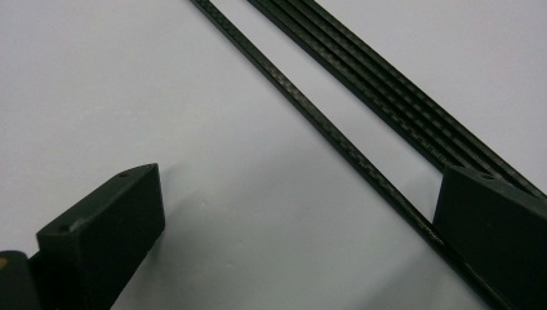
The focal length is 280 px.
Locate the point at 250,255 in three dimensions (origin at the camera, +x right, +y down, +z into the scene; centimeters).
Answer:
(-0.8, 3.3, 9.3)

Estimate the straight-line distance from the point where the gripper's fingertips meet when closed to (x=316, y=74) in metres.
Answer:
0.046

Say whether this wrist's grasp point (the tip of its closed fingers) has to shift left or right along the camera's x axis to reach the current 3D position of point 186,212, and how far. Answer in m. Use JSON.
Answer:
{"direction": "left", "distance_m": 0.040}

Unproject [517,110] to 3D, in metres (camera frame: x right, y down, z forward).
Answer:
(0.103, -0.019, 0.117)

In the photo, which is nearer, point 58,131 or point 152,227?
point 152,227

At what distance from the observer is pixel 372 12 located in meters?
0.142

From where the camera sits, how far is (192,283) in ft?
0.293

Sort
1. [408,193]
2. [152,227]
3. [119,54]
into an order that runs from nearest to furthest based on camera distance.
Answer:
[152,227] < [408,193] < [119,54]

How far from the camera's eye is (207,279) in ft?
0.295

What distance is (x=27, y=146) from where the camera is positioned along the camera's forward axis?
110 millimetres

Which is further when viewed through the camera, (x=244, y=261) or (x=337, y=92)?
(x=337, y=92)

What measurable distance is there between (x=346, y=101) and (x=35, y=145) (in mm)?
127

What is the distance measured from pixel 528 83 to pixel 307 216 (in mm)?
116

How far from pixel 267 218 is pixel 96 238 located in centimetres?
5.4

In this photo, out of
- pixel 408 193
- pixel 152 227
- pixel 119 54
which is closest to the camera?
pixel 152 227

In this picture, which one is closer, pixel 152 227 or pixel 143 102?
pixel 152 227

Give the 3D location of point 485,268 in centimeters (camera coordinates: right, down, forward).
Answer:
(5.3, 2.8, 6.9)

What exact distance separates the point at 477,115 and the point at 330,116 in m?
0.061

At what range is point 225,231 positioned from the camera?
0.315 ft

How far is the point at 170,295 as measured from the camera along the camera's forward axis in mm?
88

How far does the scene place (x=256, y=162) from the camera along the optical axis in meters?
0.107

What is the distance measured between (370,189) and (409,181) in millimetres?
15

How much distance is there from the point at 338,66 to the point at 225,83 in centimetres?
5.0

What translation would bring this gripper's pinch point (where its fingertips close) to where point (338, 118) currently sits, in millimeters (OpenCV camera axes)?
(17, -23, 1)

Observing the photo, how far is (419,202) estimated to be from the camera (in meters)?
0.100

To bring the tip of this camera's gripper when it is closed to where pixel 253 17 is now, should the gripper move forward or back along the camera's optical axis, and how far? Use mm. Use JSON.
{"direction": "forward", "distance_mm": 26}

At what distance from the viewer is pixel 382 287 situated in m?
0.089
